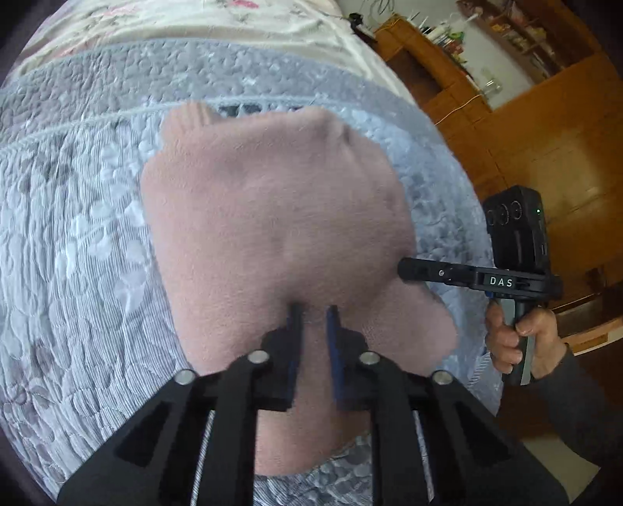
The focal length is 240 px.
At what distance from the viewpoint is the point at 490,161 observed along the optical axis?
108.4 centimetres

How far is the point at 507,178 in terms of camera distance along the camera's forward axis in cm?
102.7

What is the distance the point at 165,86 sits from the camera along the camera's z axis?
0.609 ft

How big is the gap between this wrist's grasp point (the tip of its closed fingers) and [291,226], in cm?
5.4

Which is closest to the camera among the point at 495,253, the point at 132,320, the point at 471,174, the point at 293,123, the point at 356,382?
the point at 356,382

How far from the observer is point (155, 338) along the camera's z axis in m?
0.119

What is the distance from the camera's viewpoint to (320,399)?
0.366 feet

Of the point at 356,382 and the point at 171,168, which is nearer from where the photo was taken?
the point at 356,382

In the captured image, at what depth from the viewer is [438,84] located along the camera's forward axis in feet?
3.978

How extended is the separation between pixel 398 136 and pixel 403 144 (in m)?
0.015

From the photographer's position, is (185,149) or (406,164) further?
(406,164)

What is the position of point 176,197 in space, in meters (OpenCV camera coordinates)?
(-0.084, -0.036, 0.128)

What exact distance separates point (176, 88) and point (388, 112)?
382 millimetres

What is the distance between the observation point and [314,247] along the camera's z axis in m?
0.143

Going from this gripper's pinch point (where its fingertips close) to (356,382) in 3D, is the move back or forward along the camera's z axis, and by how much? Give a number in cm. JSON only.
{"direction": "back", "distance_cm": 5.8}

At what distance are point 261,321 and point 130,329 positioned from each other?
89 mm

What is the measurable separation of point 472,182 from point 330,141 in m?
1.498

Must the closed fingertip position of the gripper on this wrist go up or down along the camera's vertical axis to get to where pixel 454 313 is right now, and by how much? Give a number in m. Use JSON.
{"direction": "down", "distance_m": 0.047}

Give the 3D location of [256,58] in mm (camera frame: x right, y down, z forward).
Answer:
(-83, -288, 255)

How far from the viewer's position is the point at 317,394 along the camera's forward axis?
112 mm

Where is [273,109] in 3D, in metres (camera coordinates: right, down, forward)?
(-0.047, -0.173, 0.244)

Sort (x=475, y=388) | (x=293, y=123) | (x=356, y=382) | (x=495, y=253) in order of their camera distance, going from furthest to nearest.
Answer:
(x=475, y=388) → (x=495, y=253) → (x=293, y=123) → (x=356, y=382)

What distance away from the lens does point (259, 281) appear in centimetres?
12.3

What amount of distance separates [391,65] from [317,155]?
6.745 ft

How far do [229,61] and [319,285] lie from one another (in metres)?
0.319

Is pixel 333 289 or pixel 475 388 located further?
pixel 475 388

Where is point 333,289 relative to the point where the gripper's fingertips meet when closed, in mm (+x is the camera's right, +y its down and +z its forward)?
(12, -15, 12)
